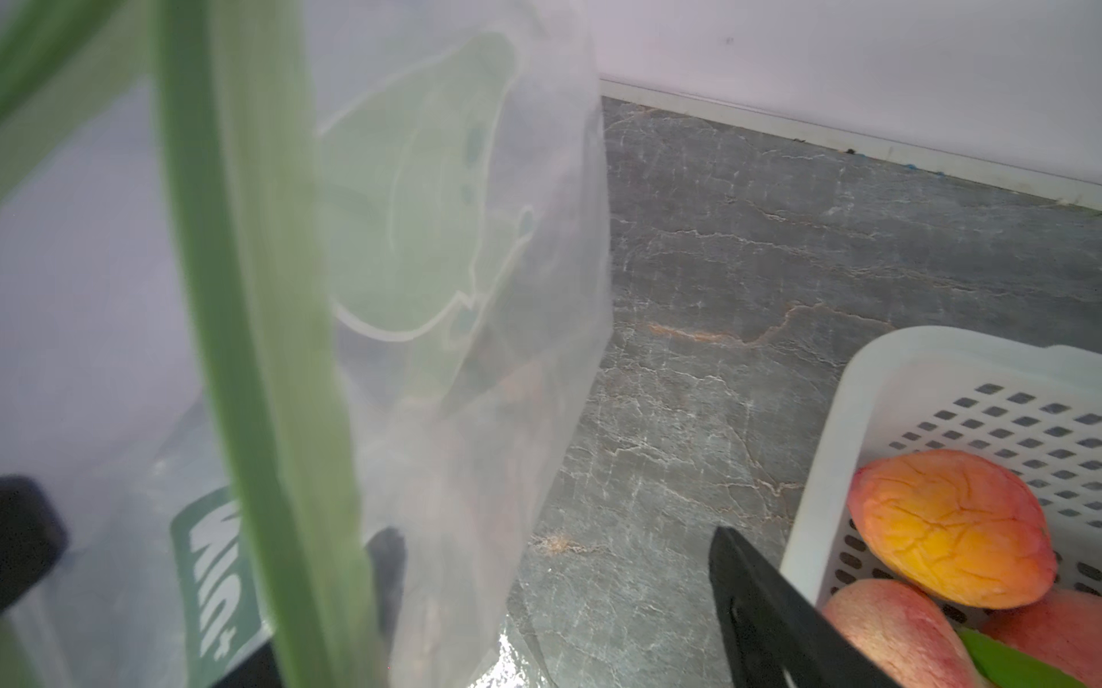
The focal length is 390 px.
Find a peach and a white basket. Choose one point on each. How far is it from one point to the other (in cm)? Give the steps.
Peach: at (947, 514), depth: about 17.3 cm
White basket: at (935, 388), depth: about 18.0 cm
Difference across the image: about 5.2 cm
Depth difference = 18.0 - 17.3 = 0.7 cm
Total distance = sqrt(difference across the image^2 + depth difference^2) = sqrt(5.2^2 + 0.7^2) = 5.2 cm
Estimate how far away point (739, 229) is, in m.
0.317
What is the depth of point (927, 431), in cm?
20.7
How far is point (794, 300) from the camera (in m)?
0.287
